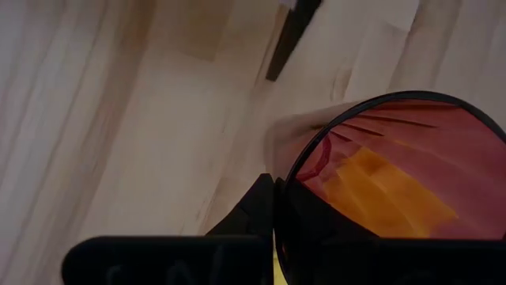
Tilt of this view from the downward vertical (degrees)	5
